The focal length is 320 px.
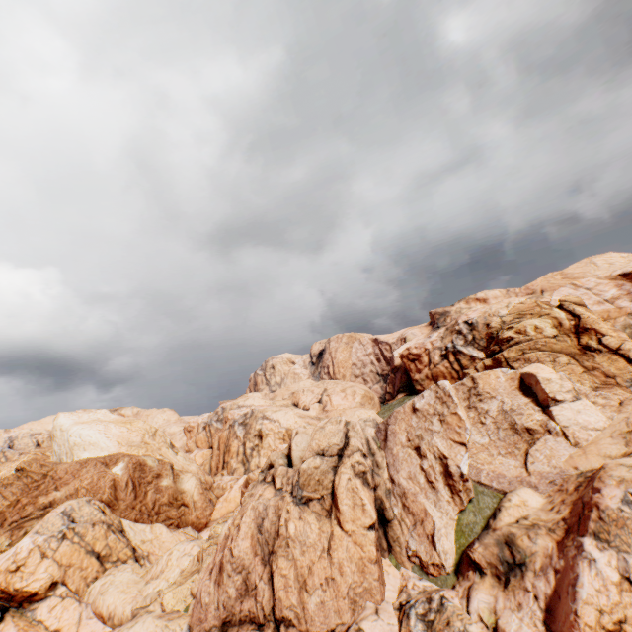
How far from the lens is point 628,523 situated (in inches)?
363

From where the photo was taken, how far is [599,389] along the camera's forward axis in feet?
57.6

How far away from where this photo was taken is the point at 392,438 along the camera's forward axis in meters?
18.8

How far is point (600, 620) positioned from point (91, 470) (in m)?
44.0

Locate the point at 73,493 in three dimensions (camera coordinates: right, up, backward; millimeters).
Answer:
(-25533, -18669, -33281)

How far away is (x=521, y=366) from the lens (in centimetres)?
1977

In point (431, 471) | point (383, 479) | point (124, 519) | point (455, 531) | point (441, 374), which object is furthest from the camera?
point (441, 374)

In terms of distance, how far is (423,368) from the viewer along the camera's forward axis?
247ft

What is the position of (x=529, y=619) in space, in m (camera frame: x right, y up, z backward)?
(6.65, -9.45, -9.84)

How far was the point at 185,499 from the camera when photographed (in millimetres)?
41969

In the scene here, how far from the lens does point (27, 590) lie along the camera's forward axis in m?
24.5

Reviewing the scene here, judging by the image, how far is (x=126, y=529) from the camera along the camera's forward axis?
3400 cm

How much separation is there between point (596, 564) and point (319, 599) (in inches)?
435

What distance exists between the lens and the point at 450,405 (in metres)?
17.2

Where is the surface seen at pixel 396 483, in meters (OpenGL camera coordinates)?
(4.37, -9.08, -17.14)

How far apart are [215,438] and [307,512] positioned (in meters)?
61.5

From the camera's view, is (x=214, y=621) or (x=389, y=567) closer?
(x=389, y=567)

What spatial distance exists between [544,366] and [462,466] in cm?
737

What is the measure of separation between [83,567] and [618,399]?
138 feet

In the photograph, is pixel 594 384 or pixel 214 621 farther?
pixel 594 384

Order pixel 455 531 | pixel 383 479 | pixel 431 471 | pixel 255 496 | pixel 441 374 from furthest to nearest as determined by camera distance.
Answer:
pixel 441 374
pixel 255 496
pixel 383 479
pixel 431 471
pixel 455 531

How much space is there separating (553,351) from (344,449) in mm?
14076

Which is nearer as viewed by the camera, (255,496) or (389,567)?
(389,567)
